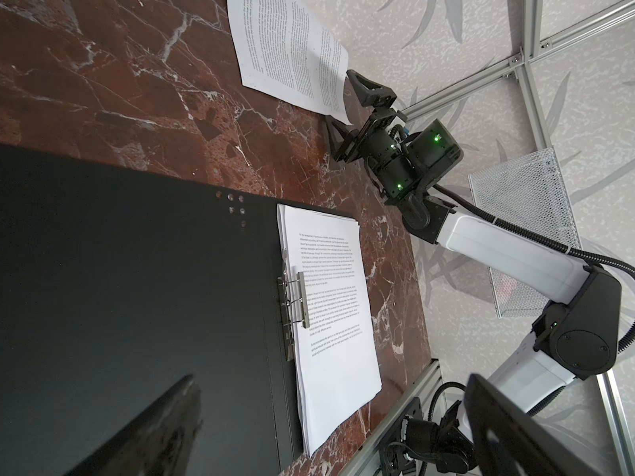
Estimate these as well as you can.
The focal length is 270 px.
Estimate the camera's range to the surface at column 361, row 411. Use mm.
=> Approximately 445 millimeters.
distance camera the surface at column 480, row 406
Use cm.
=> Its depth is about 8.1 centimeters.
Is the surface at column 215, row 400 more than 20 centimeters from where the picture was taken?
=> Yes.
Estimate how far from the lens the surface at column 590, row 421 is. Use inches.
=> Estimated at 22.8 inches.
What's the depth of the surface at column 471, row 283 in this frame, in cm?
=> Close to 74.1 centimeters.
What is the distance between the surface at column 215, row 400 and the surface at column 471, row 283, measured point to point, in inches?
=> About 28.4 inches, straight-line.
